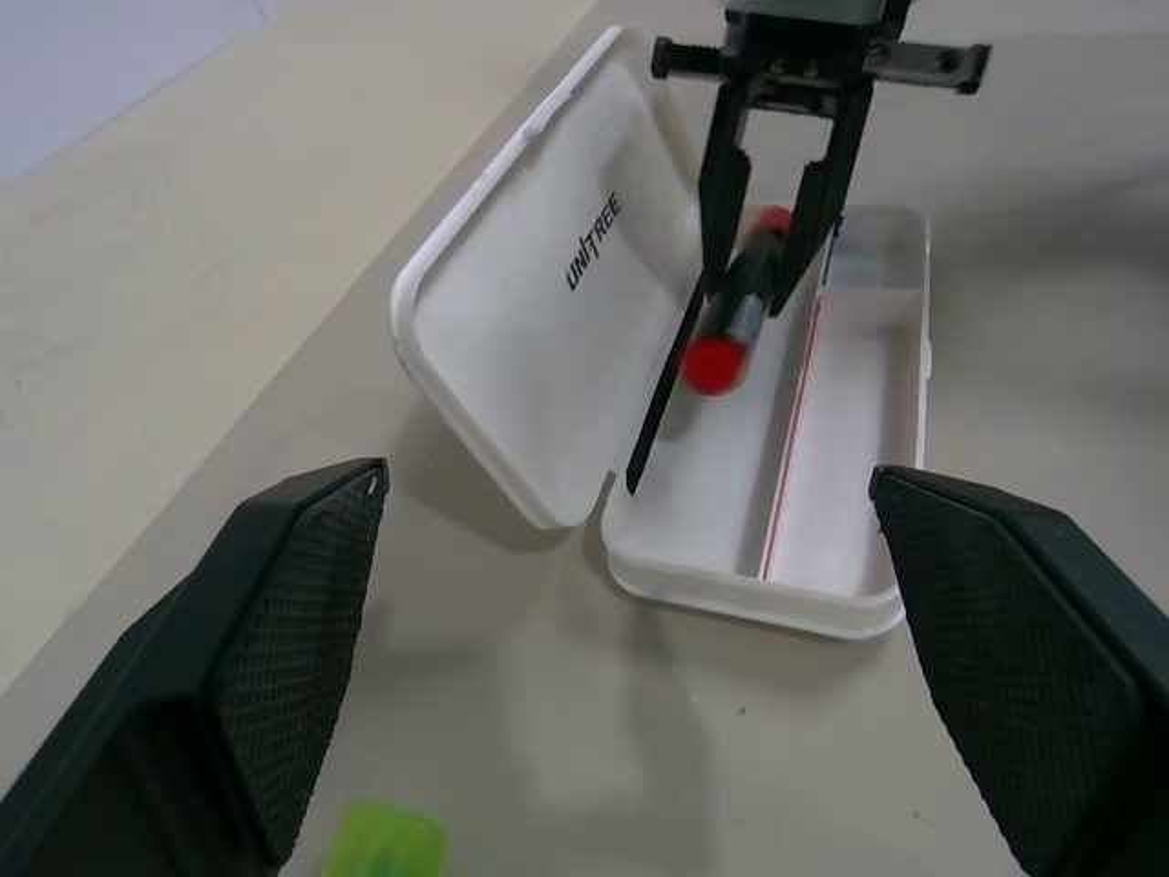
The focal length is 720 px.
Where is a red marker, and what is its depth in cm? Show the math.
Location: (716, 357)
Opposite edges: (718, 292), (766, 310)
Size in the image = √((766 - 718)² + (310 - 292)²) = 51 px
Real size ≈ 1.6 cm
Depth = focal length × real size / size in the image = 720 × 1.6 / 51 = 22.6 cm
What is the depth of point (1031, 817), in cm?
6.8
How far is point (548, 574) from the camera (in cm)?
21.7
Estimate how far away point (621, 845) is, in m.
0.166
